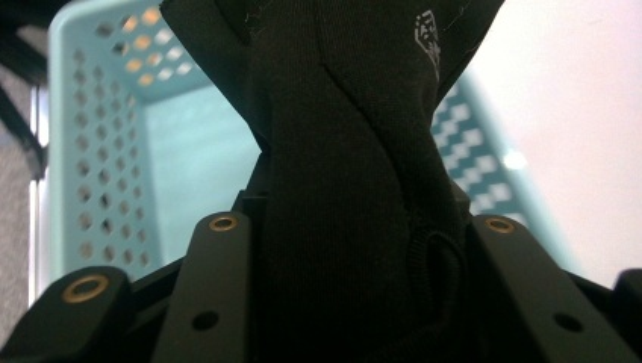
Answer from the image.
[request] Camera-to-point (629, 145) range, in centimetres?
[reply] approx. 23.0 cm
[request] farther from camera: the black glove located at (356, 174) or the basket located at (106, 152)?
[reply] the basket
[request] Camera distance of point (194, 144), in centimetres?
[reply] approx. 24.4 cm
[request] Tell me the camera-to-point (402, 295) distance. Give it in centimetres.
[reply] approx. 6.6 cm
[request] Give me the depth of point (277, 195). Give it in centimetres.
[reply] approx. 7.4 cm
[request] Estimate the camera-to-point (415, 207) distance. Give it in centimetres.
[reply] approx. 7.3 cm
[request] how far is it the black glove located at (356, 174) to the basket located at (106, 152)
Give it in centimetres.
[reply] approx. 18.7 cm
